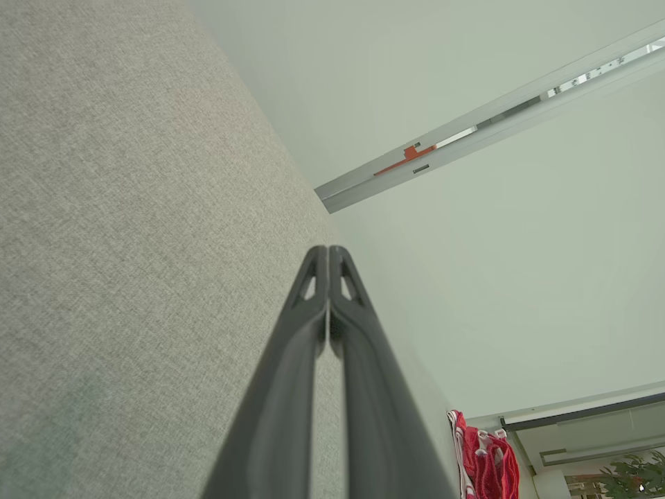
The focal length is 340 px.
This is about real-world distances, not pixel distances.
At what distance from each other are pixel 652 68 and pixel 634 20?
9.1 centimetres

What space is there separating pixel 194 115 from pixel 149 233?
0.412ft

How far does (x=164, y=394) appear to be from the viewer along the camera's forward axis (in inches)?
6.52

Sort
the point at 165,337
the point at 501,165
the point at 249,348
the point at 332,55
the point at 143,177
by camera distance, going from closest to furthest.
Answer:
the point at 165,337, the point at 143,177, the point at 249,348, the point at 332,55, the point at 501,165

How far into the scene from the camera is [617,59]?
56.6cm

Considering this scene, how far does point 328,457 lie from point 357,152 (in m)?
0.59

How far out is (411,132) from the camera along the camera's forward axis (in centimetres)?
68.0

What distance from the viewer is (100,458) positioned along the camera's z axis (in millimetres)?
135

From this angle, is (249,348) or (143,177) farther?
(249,348)

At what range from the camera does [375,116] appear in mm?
670

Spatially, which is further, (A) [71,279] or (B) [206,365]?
(B) [206,365]

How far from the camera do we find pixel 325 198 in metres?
0.78

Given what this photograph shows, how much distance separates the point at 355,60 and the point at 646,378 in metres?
1.21

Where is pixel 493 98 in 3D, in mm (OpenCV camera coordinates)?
(304, -286, 631)

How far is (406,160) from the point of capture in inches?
28.09

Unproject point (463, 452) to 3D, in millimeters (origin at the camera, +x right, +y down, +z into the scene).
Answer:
(223, 345, 582)

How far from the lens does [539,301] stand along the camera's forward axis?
88.0cm

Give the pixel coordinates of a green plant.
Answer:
(643,478)
